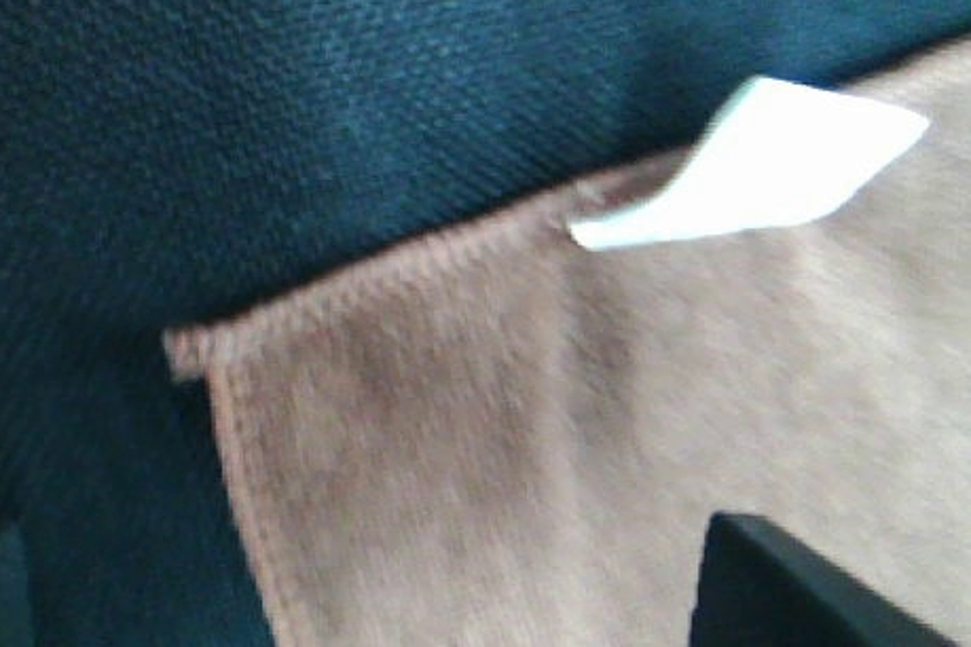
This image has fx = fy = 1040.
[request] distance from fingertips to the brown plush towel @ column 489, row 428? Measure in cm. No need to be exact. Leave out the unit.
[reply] 3
